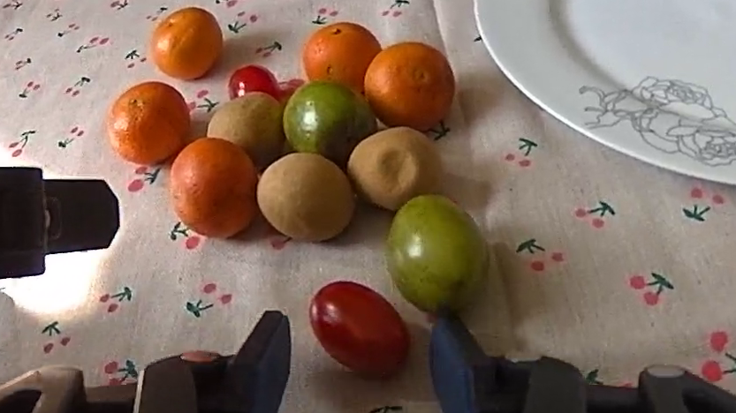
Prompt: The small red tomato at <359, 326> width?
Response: 0.020 m

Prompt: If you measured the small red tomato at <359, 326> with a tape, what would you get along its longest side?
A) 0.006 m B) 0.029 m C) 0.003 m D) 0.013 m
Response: B) 0.029 m

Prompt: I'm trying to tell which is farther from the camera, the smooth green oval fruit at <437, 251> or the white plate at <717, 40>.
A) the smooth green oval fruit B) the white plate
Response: B) the white plate

